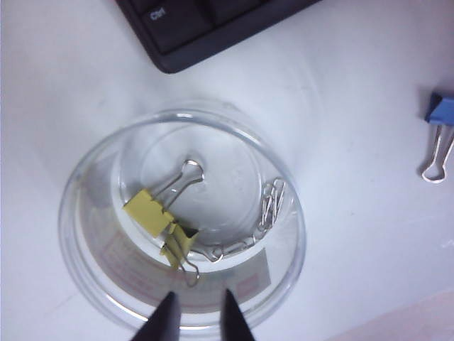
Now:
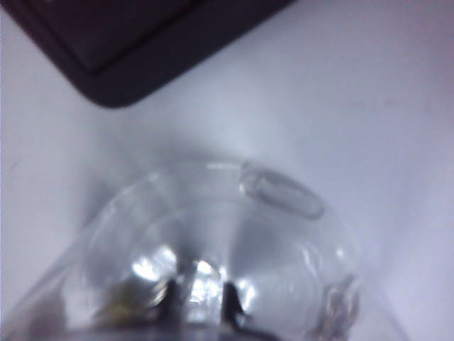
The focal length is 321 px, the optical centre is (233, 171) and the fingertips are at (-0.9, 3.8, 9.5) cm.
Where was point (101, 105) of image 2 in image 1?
[163, 71]
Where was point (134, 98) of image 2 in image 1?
[179, 69]
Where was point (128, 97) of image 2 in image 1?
[176, 68]
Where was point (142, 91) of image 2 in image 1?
[184, 66]
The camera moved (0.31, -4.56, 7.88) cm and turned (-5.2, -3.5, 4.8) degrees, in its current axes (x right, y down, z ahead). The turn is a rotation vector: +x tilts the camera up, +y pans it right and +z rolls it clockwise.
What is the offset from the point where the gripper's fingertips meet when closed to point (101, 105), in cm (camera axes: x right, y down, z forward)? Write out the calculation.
Same point in image 1: (163, 71)
Lens distortion: small
Without the rotation = (163, 71) rotated by (5.2, 3.5, -4.8) degrees = (172, 45)
Parallax in x = 172 - 101 = 71 px
Pixels from centre = 172 - 233 = -61 px
Depth = (focal length · move right - pixels from centre · move ahead) / parallax = (321 · 0.31 - (-61) · 7.88) / 71 = (99.51 - (-480.68)) / 71 = 580.19 / 71 = 8.2 cm
Right of the camera = (x - centre x) · depth / focal length = (101 - 233) · 8.2 / 321 = -3.4 cm
Down from the camera = (y - centre y) · depth / focal length = (105 - 171) · 8.2 / 321 = -1.7 cm
From the fingertips = (right, down, depth) - fingertips = (-3.4, -1.7, 8.2) - (-0.9, 3.8, 9.5) = (-2.5, -5.5, -1.3) cm
Between the fingers? no
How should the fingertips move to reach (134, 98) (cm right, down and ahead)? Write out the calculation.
Same point in image 1: (179, 69)
Lens distortion: small
Without the rotation = (179, 69) rotated by (5.2, 3.5, -4.8) degrees = (188, 41)
Parallax in y = 41 - 98 = -57 px
Pixels from centre = 41 - 171 = -130 px
Depth = (focal length · move down - pixels from centre · move ahead) / parallax = (321 · (-4.56) - (-130) · 7.88) / (-57) = (-1463.76 - (-1024.4)) / (-57) = -439.36 / (-57) = 7.7 cm
Right of the camera = (x - centre x) · depth / focal length = (134 - 233) · 7.7 / 321 = -2.4 cm
Down from the camera = (y - centre y) · depth / focal length = (98 - 171) · 7.7 / 321 = -1.8 cm
From the fingertips = (right, down, depth) - fingertips = (-2.4, -1.8, 7.7) - (-0.9, 3.8, 9.5) = (-1.5, -5.6, -1.8) cm
Between the fingers? no
